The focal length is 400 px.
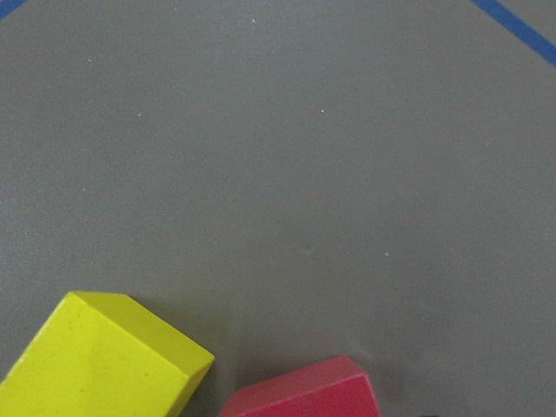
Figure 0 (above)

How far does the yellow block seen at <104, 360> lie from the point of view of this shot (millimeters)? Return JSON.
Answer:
{"answer_mm": 124}
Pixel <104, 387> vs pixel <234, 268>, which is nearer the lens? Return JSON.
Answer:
{"answer": "pixel <104, 387>"}
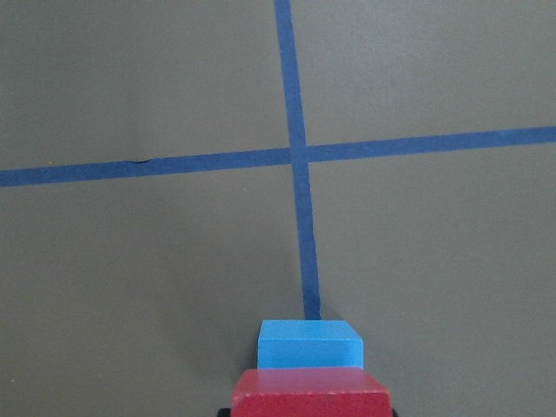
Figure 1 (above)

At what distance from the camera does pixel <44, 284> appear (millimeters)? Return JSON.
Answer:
{"answer_mm": 235}
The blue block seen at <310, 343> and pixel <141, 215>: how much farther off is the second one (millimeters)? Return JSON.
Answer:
{"answer_mm": 54}
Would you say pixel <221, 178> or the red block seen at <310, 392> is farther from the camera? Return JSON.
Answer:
{"answer": "pixel <221, 178>"}
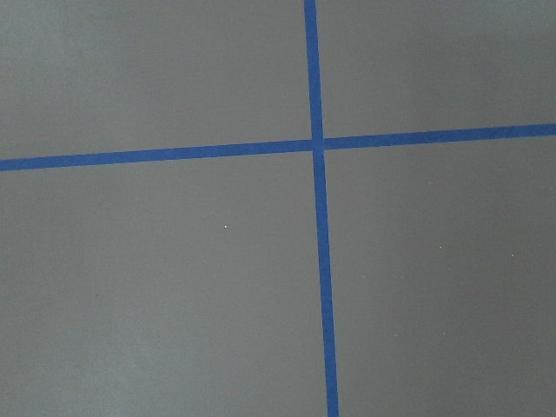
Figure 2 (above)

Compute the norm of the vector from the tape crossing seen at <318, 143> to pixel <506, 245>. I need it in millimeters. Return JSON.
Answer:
{"answer_mm": 186}
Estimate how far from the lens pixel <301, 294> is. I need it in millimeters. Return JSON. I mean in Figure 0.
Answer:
{"answer_mm": 177}
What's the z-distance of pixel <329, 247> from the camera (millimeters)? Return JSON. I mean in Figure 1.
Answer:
{"answer_mm": 239}
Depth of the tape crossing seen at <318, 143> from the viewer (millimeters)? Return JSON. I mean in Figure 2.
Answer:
{"answer_mm": 352}
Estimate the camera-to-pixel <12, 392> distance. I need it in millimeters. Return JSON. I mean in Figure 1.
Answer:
{"answer_mm": 229}
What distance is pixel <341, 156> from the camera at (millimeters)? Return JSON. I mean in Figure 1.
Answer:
{"answer_mm": 244}
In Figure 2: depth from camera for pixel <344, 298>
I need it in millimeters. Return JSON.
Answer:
{"answer_mm": 357}
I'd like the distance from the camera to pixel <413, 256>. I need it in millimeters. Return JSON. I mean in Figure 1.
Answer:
{"answer_mm": 238}
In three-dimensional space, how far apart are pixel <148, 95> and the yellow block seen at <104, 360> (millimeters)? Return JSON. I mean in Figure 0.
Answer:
{"answer_mm": 130}
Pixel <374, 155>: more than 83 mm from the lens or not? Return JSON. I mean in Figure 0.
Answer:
{"answer": true}
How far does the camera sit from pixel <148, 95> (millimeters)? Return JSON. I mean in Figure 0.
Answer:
{"answer_mm": 201}
